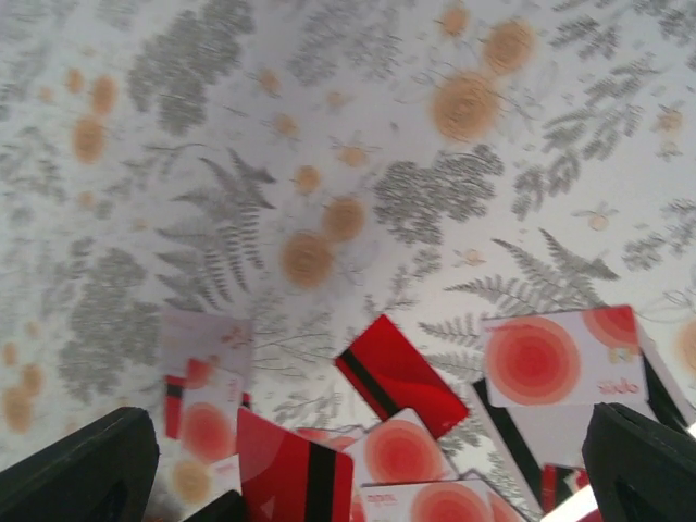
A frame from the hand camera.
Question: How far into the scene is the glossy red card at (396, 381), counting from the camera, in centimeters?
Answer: It's about 31.2 cm away.

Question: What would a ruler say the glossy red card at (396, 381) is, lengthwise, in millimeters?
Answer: 83 mm end to end.

